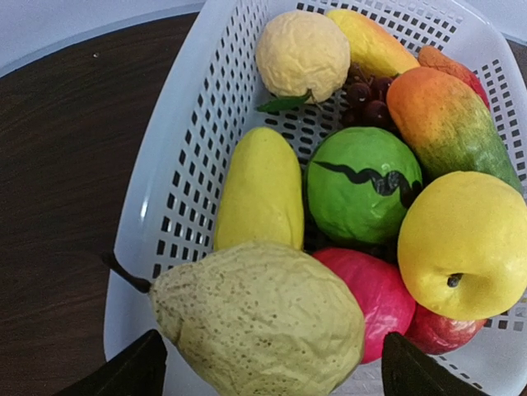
- Quick check: fingertips to the white basket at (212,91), along the approach axis, how far? Report lengths in cm. Round it.
- 9 cm
- Along the gripper's pointing direction, how far is the fingertip plane from the bumpy yellow-green fruit at (302,49)? Report lengths in cm. Round it.
- 13 cm
- Relative to the TCP, is the white basket off to the right?
- No
- how far is the bumpy yellow-green fruit at (302,49) off the gripper line vertically in the hand cam
Report lengths in cm. Round it.
- Up 11 cm
- Could you tell me how far to the left or right the bumpy yellow-green fruit at (302,49) is from the fingers? Report lengths in cm. Round it.
- Right 2 cm
